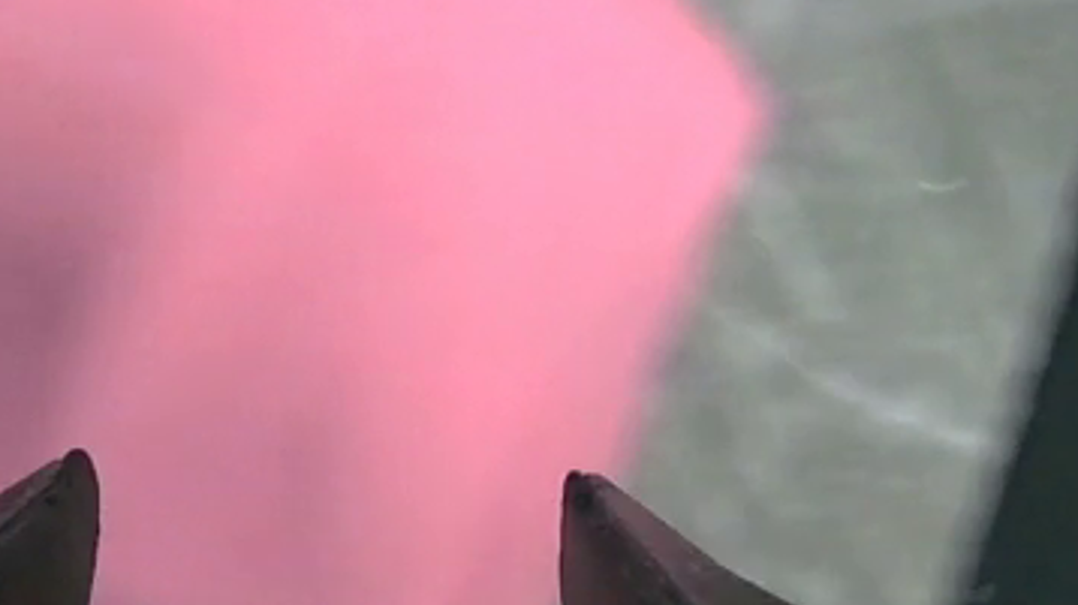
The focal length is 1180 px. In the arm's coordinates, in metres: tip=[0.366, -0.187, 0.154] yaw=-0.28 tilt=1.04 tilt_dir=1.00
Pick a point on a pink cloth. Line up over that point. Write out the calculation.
Pink cloth: pixel (278, 167)
Spot straight below the gripper: (82, 477)
Error right in the image ~ 0.048 m
Error up in the image ~ 0.080 m
Image right, in the arm's axes = (cos(yaw), sin(yaw)) = (cos(-0.28), sin(-0.28)) = (0.961, -0.276)
Image up, in the arm's axes = (-sin(yaw), cos(yaw)) = (0.276, 0.961)
Move = error right * image right + error up * image up = 0.048 * (0.961, -0.276) + 0.080 * (0.276, 0.961) = (0.068, 0.064) m
Target = tip + move = (0.366, -0.187) + (0.068, 0.064) = (0.434, -0.123) m
Length of the move = sqrt(0.068**2 + 0.064**2) = 0.093 m
Lined up to begin with (within 0.02 m)? 0.093 >= 0.02, so no
